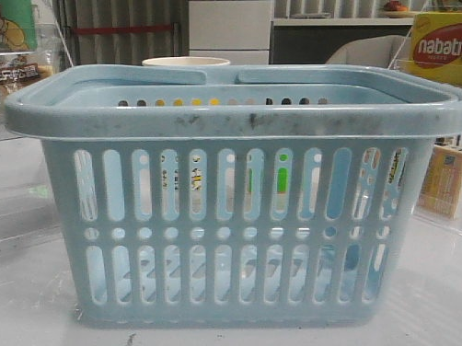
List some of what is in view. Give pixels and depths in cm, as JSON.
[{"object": "yellow paper popcorn cup", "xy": [177, 60], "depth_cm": 68.0}, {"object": "yellow Nabati wafer box", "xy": [457, 47], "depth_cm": 58.3}, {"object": "green yellow cartoon snack bag", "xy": [8, 26], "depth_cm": 58.6}, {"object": "beige armchair", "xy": [387, 51], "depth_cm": 162.9}, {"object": "small yellow snack box", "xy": [440, 190], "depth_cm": 54.3}]
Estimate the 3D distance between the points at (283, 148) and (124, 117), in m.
0.104
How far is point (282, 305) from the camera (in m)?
0.355
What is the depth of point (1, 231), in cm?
53.3
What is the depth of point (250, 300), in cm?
35.2
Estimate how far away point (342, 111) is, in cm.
26.9
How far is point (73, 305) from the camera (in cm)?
39.9
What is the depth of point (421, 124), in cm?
27.2
